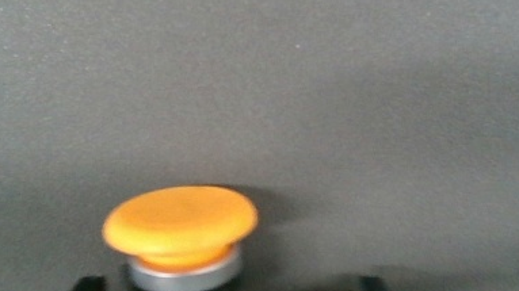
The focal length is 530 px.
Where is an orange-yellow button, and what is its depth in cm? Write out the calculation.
Location: (178, 228)
Edges: (109, 243), (256, 214)
Size in pixels = sqrt((256 - 109)^2 + (243 - 214)^2) = 150 px
Physical size: about 3.8 cm
Distance from the camera = focal length * physical size / size in pixels = 530 * 3.8 / 150 = 13.4 cm
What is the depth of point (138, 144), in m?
0.154
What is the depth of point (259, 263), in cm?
15.7
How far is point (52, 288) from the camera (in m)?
0.161
